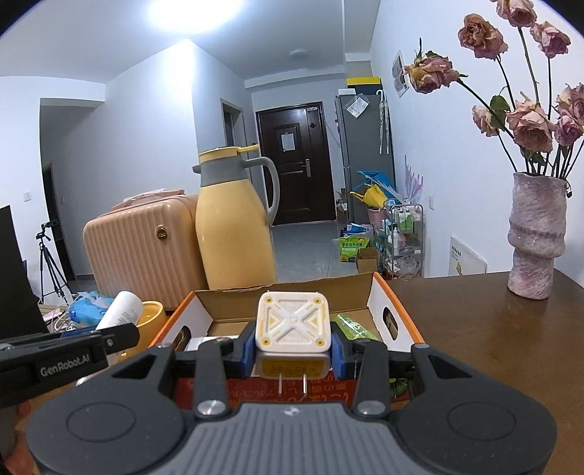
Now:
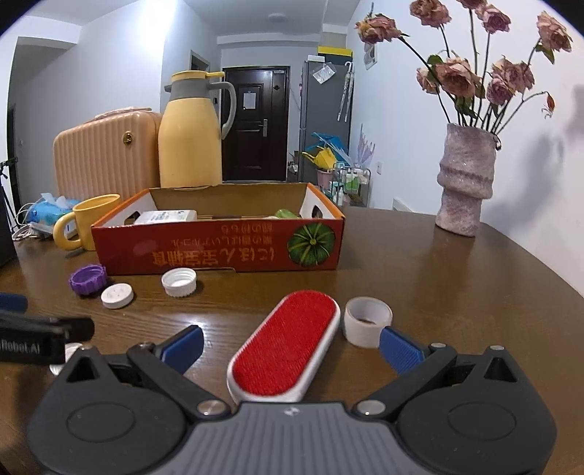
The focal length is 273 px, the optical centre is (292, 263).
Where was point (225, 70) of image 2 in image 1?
[258, 114]
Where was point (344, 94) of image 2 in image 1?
[381, 125]
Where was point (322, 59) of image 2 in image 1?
[353, 91]
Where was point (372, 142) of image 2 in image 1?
[419, 174]
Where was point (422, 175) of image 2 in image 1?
[479, 211]
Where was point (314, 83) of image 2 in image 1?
[350, 117]
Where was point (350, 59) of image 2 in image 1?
[381, 86]
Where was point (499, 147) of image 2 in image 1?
[570, 193]
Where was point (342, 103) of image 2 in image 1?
[381, 135]
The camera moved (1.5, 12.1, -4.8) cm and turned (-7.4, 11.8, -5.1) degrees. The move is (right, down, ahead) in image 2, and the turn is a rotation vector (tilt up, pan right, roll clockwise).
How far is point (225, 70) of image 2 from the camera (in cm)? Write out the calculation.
In image 1: (258, 114)
Lens distortion: too large to triangulate
Depth ~ 373.7 cm
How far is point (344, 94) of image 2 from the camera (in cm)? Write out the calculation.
In image 1: (381, 125)
Lens distortion: too large to triangulate
Depth ~ 255.8 cm
